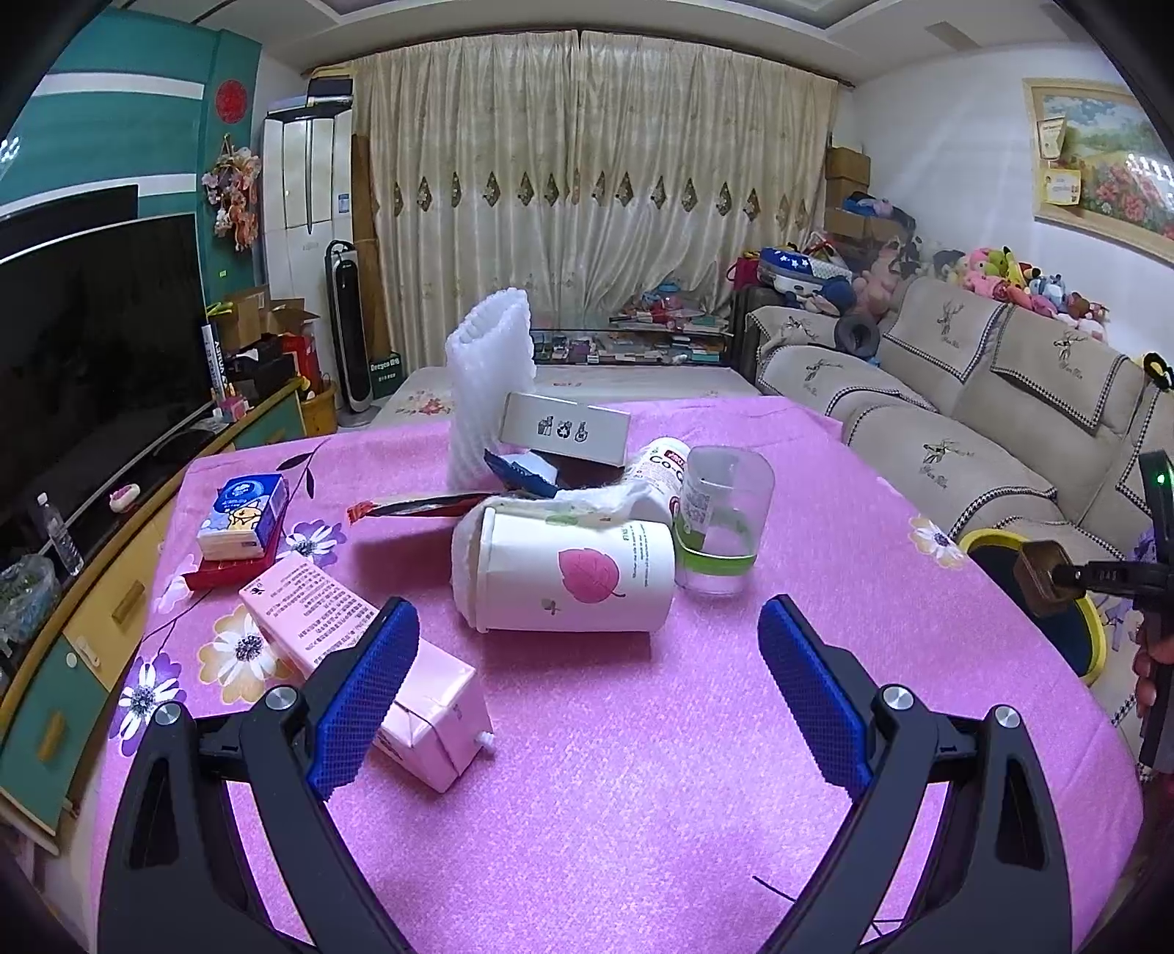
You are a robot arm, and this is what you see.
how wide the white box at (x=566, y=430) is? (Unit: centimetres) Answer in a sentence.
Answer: From the image, the width of the white box at (x=566, y=430) is estimated at 3.0 centimetres.
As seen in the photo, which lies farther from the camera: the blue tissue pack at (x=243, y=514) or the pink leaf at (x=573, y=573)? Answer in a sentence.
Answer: Depth comparison of the blue tissue pack at (x=243, y=514) and the pink leaf at (x=573, y=573): the farther is the blue tissue pack.
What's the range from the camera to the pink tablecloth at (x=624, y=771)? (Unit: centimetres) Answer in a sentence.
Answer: The distance between the lens and the pink tablecloth at (x=624, y=771) is 15.2 centimetres.
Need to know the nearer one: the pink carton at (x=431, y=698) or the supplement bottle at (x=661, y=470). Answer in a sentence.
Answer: When the pink carton at (x=431, y=698) and the supplement bottle at (x=661, y=470) are compared by distance to the camera, the closer is the pink carton.
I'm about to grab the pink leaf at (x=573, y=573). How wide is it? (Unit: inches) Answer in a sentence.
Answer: Width-wise, the pink leaf at (x=573, y=573) comes in at 0.9 inches.
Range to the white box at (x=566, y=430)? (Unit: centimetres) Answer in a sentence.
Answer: The depth of the white box at (x=566, y=430) is 24.9 centimetres.
